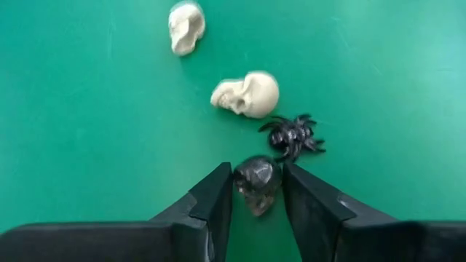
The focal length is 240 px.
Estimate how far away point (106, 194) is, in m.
0.11
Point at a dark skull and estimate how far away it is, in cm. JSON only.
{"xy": [256, 183], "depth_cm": 9.6}
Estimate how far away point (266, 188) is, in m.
0.10
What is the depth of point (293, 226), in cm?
9.2
